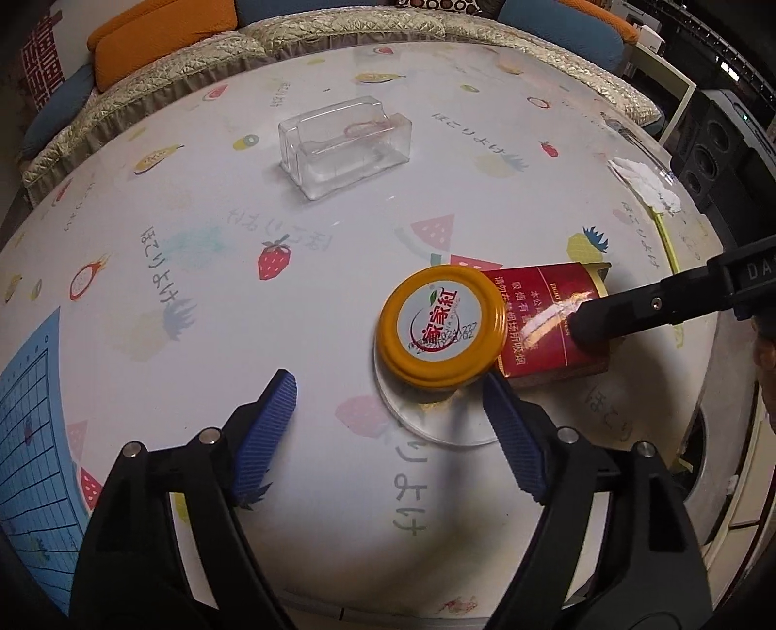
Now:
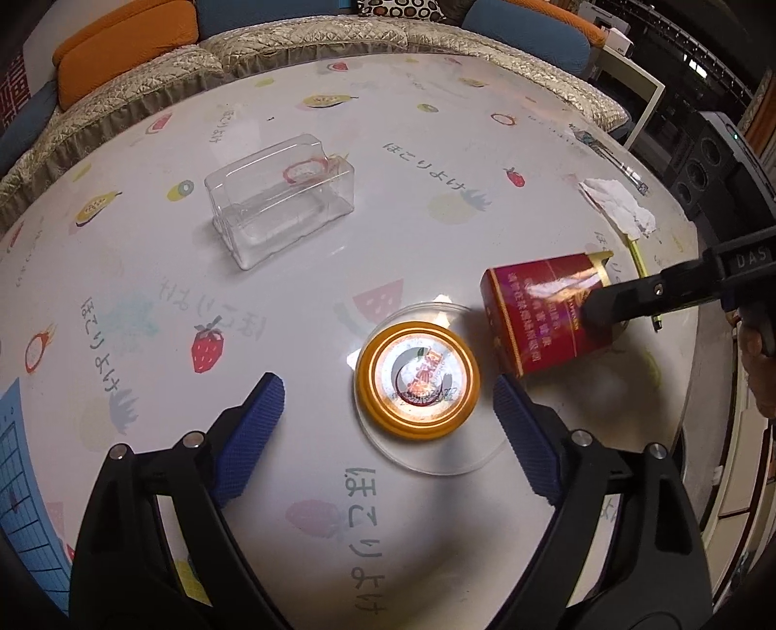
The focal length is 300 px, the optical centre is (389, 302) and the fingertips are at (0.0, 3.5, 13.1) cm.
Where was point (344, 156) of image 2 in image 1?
[403, 115]
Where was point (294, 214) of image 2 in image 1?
[357, 159]
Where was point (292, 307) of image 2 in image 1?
[356, 229]
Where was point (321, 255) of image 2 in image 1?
[380, 192]
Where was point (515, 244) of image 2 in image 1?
[550, 200]
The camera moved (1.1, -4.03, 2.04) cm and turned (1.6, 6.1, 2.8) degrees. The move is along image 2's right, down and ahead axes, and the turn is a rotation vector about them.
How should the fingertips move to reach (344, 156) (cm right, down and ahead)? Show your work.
Same point in image 1: (403, 115)
Lens distortion: too large to triangulate
Estimated depth ≈ 22.6 cm
Right of the camera ≈ -3.7 cm
Down from the camera ≈ -12.1 cm
Offset = (right, down, depth) − fingertips = (-3.7, -12.1, 22.6) − (0.0, 3.5, 13.1) = (-3.7, -15.6, 9.5) cm
Is that point where the fingertips would close? no
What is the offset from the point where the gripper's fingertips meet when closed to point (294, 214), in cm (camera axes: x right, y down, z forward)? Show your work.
Same point in image 1: (357, 159)
Lens distortion: too large to triangulate
Estimated depth ≈ 17.0 cm
Right of the camera ≈ -5.8 cm
Down from the camera ≈ -5.3 cm
Offset = (right, down, depth) − fingertips = (-5.8, -5.3, 17.0) − (0.0, 3.5, 13.1) = (-5.8, -8.8, 3.9) cm
Is that point where the fingertips would close? no
